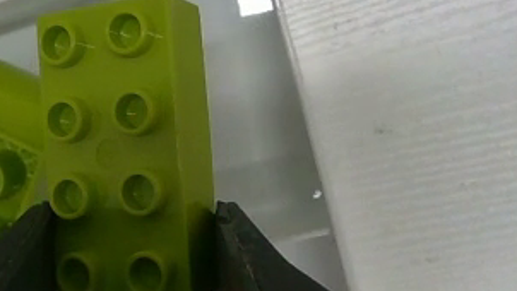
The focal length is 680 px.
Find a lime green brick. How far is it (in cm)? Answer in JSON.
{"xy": [120, 65], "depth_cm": 13.6}
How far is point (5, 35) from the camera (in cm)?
21.4
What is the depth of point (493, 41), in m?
0.187
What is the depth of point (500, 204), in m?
0.191
